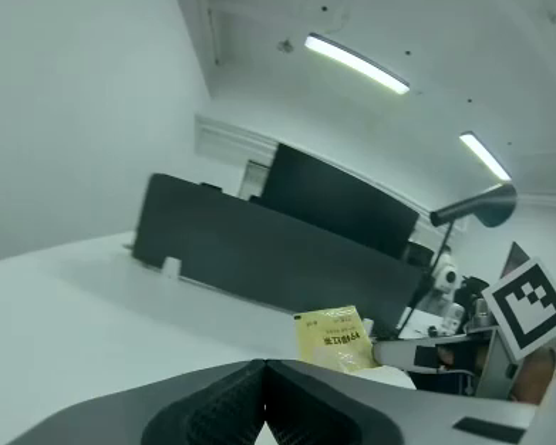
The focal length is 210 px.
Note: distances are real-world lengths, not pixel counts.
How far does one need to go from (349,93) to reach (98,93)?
332.0 centimetres

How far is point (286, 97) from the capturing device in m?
3.27

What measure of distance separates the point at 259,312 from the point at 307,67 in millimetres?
3611

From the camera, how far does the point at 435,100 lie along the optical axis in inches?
99.88

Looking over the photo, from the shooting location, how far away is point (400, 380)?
38.1 cm

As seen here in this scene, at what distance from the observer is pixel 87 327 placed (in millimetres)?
221

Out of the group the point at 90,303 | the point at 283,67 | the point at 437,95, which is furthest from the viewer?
the point at 283,67

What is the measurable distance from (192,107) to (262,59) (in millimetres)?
1406

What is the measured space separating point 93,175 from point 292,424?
1792 millimetres

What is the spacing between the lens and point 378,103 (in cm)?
310.8

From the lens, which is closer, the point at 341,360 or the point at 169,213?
the point at 341,360

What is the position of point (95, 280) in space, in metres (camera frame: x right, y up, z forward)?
(-0.373, -0.109, 0.343)

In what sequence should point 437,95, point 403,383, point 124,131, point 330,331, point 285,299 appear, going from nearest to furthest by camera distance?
point 330,331
point 403,383
point 285,299
point 124,131
point 437,95

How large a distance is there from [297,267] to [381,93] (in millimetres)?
3489

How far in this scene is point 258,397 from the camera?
84 mm

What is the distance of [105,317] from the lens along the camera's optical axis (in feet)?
0.86

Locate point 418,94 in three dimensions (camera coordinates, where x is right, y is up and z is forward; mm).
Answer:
(1988, 1864, 2610)

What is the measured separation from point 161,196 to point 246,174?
10.594 ft

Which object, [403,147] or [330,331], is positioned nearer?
[330,331]

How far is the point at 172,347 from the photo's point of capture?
27.0 cm

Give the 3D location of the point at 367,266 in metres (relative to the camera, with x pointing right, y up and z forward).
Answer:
(0.252, -0.119, 0.571)

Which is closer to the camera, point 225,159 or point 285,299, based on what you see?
point 285,299

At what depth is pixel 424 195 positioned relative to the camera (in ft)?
11.54
